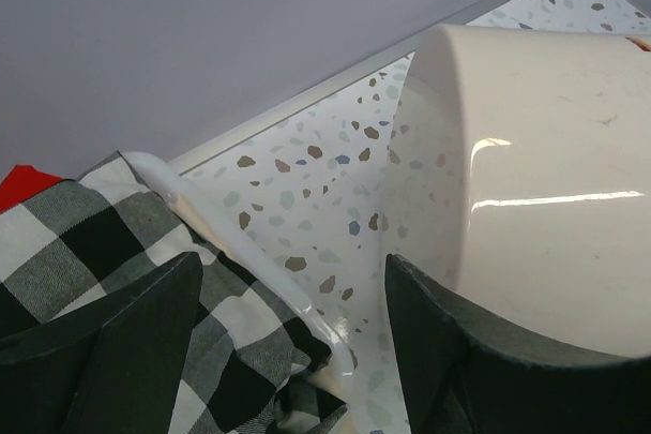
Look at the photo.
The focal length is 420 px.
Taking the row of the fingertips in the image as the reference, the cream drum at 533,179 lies above it.
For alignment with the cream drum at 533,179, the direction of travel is right.
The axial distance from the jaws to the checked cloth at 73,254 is 0.071m.
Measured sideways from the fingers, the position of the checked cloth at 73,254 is 0.149m left.
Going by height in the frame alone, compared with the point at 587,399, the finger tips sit higher.
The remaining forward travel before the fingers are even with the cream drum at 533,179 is 0.049m.
